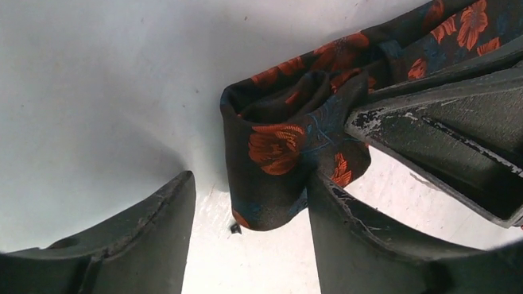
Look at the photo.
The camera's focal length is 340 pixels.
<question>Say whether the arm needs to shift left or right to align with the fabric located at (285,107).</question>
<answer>right</answer>
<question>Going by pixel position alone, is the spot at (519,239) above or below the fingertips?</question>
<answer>below</answer>
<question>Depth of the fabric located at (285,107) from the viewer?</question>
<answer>14.3 cm</answer>
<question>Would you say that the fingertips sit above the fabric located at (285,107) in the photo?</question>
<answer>no</answer>
